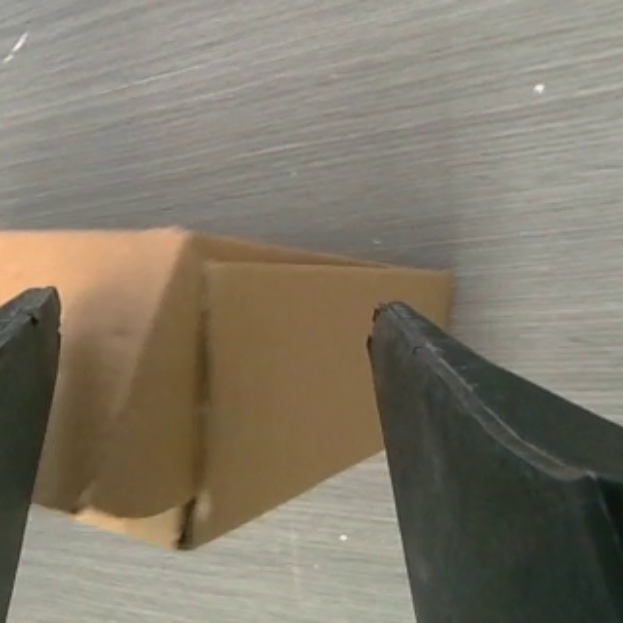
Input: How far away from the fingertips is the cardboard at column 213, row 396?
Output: 2.1cm
